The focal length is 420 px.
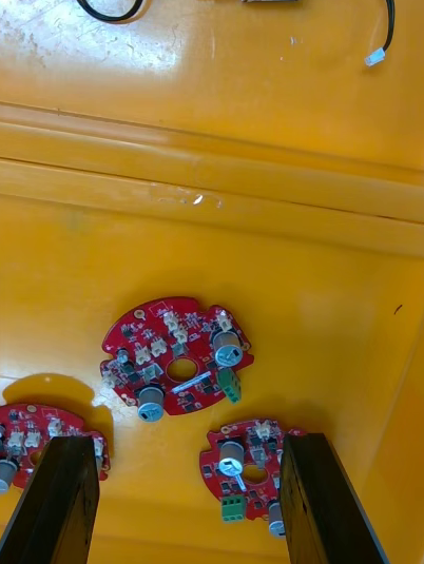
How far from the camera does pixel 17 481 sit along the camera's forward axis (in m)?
0.299

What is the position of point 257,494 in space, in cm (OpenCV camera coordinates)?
(3.3, 15.2, 30.9)

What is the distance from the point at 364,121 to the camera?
224mm

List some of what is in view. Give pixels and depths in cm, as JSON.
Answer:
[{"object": "red boards", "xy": [159, 342], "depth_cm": 25.2}]

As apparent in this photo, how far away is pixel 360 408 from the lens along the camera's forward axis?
0.961 feet

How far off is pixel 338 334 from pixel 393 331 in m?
0.036

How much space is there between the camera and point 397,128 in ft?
0.742

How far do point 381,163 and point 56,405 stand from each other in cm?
25.6

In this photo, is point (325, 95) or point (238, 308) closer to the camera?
point (325, 95)

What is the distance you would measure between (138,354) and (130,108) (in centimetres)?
14.3

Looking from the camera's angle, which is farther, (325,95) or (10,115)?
(325,95)

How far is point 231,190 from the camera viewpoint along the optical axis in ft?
0.561

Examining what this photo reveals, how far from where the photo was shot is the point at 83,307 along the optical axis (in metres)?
0.257

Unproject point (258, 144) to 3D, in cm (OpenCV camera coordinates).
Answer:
(2.6, -7.6, 22.6)

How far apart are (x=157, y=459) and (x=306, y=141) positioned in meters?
0.236

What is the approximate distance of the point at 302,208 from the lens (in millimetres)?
175

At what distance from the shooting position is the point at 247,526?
0.330 m

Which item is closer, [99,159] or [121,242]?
[99,159]
